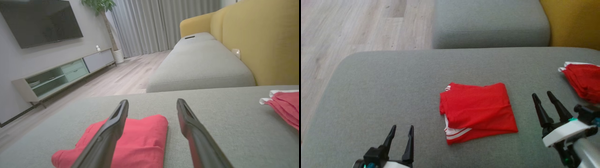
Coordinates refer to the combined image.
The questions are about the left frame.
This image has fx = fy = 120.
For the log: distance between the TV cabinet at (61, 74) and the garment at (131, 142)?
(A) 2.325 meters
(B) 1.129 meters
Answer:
A
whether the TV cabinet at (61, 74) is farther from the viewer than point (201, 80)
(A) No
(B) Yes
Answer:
B
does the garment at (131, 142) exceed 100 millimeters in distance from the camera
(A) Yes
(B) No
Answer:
A
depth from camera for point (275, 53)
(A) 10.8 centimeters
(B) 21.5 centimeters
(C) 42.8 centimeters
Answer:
C
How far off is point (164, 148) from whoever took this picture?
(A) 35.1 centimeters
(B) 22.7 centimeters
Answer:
B
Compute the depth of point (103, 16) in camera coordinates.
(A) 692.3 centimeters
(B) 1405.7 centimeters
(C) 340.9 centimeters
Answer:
C
